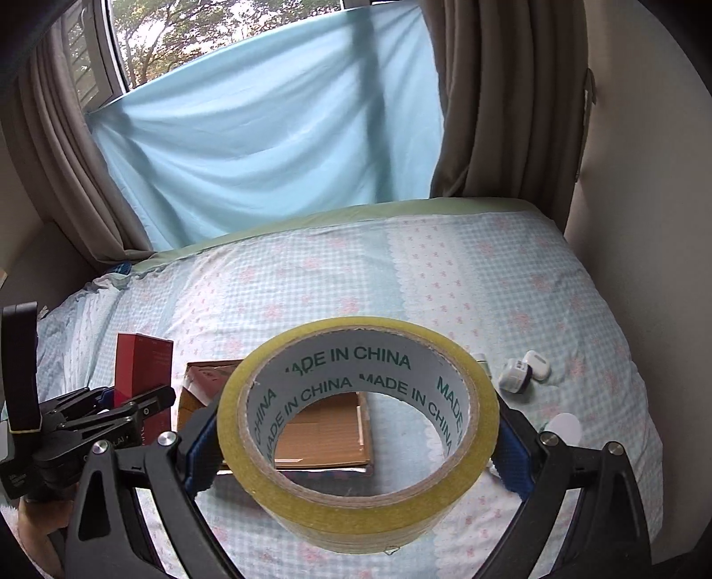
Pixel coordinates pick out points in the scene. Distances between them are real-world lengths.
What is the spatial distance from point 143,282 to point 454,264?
982mm

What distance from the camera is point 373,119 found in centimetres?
73.5

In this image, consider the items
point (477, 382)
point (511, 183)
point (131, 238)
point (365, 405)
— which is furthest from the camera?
point (131, 238)

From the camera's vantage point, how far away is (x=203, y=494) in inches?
13.83

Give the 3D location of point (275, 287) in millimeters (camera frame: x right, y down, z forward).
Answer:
(-190, -40, 620)

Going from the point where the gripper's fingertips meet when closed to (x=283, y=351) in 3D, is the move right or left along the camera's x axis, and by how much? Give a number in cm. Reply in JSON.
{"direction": "left", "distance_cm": 3.1}

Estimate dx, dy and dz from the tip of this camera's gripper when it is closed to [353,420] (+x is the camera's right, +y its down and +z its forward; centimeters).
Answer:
(-0.7, 15.2, 28.8)

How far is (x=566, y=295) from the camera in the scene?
477 mm

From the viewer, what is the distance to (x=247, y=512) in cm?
33.2

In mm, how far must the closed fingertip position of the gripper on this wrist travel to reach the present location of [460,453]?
68

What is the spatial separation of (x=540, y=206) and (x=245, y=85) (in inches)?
41.41

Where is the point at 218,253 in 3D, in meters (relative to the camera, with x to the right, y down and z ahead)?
(-0.416, -0.154, 0.738)

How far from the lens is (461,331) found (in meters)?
0.483

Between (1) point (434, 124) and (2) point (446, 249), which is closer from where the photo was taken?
(2) point (446, 249)

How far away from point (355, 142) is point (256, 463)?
941mm

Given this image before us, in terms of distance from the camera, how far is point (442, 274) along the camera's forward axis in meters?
0.569

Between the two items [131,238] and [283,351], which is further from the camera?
[131,238]

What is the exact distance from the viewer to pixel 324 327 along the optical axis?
0.118m

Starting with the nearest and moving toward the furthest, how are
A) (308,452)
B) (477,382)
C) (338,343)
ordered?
(477,382) < (338,343) < (308,452)

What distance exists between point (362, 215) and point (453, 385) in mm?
689

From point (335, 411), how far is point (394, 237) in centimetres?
42.8

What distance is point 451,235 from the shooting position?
62.9 cm

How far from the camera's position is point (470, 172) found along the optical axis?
0.672 meters

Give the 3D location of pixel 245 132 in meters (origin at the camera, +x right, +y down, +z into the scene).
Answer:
(-0.374, -0.579, 0.729)

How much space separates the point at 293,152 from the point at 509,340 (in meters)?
0.852

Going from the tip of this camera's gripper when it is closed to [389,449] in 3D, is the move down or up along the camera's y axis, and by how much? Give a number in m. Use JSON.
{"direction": "down", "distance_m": 0.191}
